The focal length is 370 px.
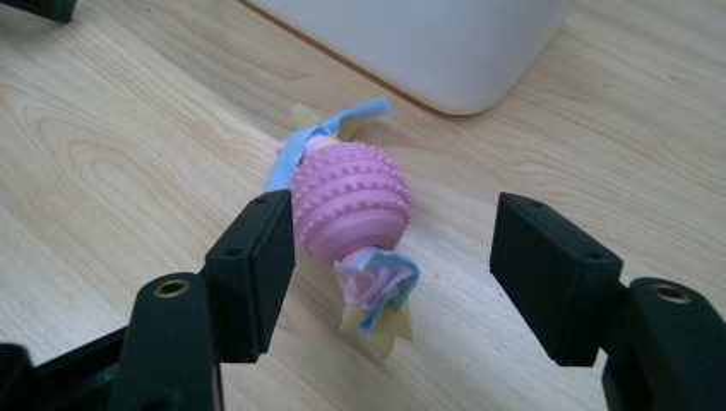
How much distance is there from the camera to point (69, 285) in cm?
17.9

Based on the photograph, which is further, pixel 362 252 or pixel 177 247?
pixel 177 247

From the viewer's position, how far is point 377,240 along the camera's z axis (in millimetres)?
151

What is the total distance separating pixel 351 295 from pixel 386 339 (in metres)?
0.031

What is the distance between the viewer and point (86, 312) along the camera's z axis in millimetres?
173

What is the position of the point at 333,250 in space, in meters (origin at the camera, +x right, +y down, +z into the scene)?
(-0.012, 0.018, 0.149)

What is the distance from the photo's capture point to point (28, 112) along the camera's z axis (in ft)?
0.739

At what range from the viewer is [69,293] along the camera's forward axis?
177mm

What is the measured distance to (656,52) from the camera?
0.277m

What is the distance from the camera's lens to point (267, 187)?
183 millimetres

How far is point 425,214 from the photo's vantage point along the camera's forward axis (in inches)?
8.04

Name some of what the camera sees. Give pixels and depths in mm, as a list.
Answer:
- white box (446,41): 185 mm
- wooden counter (110,144): 217 mm

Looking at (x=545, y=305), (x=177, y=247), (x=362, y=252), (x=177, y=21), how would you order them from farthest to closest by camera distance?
(x=177, y=21)
(x=177, y=247)
(x=362, y=252)
(x=545, y=305)

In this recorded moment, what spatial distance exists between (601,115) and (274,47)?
0.741 ft

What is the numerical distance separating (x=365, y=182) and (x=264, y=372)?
0.096 metres

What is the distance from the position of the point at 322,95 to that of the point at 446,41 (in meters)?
0.089

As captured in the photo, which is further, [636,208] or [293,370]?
[636,208]

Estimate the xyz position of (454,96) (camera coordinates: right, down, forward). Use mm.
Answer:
(53, -62, 213)
